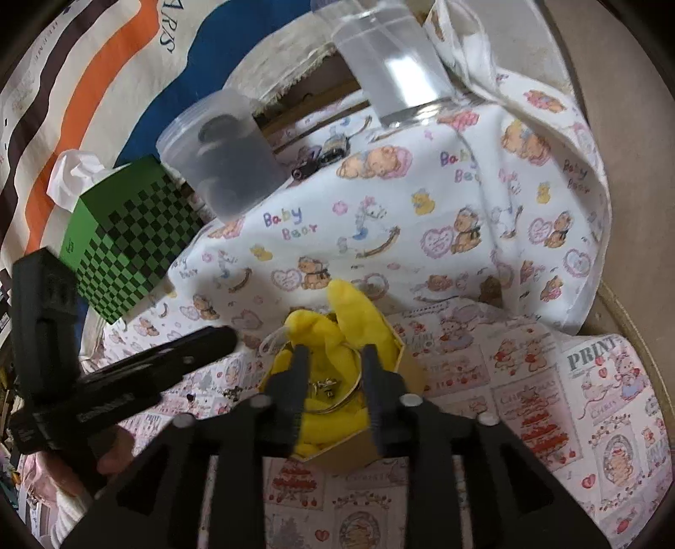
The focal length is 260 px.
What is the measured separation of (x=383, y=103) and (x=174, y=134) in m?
0.174

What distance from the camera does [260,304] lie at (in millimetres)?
246

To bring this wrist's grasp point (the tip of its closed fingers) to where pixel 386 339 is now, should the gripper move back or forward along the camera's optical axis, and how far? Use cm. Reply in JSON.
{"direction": "forward", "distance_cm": 3.8}

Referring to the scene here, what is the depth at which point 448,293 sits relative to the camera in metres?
0.214

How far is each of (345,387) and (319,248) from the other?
0.351ft

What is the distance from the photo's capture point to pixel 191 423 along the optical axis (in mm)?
63

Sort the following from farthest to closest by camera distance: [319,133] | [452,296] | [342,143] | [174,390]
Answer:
[174,390], [319,133], [452,296], [342,143]

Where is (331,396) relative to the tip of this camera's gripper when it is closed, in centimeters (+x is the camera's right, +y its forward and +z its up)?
(-0.4, 6.0, -5.1)

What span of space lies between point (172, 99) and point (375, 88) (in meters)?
0.231

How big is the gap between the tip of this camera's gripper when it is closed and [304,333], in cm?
8.0

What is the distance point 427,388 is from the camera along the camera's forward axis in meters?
0.168

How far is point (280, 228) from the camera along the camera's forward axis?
0.184 meters

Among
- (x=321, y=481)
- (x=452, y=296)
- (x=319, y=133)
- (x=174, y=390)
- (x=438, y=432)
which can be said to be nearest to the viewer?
(x=438, y=432)

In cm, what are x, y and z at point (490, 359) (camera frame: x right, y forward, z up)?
(11.4, 16.0, -5.5)

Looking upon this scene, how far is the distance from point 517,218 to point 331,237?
0.144 m

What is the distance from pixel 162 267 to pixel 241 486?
0.259 metres

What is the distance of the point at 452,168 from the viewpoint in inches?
5.80

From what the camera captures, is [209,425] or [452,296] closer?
[209,425]

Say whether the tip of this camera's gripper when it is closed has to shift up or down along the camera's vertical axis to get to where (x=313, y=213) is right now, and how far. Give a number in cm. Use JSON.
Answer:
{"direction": "up", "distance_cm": 8.6}

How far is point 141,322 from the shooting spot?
28.6cm

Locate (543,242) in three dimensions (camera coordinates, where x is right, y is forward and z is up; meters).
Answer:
(0.182, 0.170, 0.037)

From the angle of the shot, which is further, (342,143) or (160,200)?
(160,200)

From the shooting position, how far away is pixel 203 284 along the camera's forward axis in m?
0.235

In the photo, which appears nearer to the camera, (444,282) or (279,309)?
(444,282)

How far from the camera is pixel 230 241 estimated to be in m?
0.200

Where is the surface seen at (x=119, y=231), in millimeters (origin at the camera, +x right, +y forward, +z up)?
(-217, 188, 53)

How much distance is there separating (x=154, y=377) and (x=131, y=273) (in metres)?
0.174
